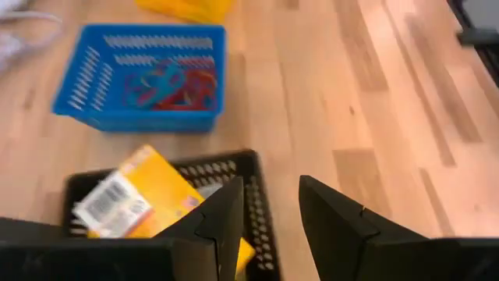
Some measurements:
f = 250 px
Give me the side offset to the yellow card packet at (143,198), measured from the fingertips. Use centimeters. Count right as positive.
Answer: -9.0
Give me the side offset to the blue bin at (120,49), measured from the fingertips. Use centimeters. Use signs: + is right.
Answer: -16.2
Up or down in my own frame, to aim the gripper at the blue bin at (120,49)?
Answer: up
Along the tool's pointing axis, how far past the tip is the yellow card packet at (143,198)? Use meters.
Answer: 0.063
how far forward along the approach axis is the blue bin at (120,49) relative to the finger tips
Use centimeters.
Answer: 21.2
